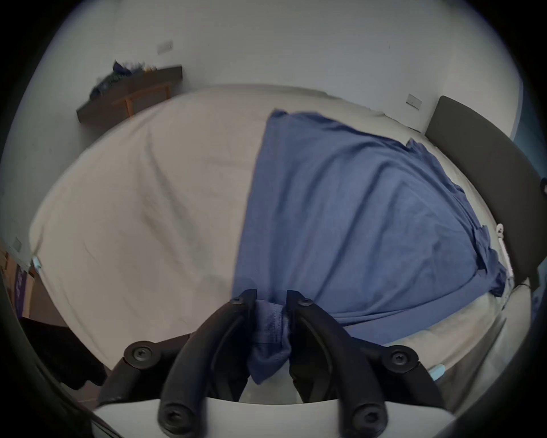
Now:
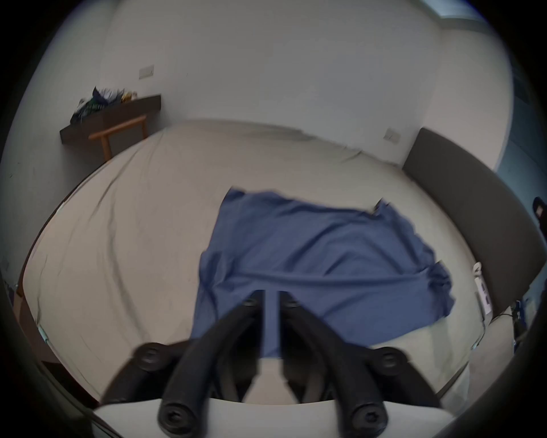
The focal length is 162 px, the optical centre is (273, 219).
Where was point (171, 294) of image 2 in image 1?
[224, 166]
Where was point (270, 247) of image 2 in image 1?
[324, 143]
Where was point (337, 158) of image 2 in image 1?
[363, 113]
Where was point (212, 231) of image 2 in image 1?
[264, 131]
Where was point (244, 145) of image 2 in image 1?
[275, 96]
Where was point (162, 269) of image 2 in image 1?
[213, 152]
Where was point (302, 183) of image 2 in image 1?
[337, 119]
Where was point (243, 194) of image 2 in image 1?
[286, 113]
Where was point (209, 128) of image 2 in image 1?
[236, 88]
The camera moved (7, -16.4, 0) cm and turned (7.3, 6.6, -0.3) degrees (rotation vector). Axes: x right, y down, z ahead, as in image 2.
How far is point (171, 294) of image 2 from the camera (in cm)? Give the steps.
Same point in image 1: (224, 166)
Lens distortion: too large to triangulate
Depth ≈ 20.5 cm
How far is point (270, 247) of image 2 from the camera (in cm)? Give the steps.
Same point in image 1: (324, 143)
Lens distortion: too large to triangulate
Depth ≈ 31.0 cm
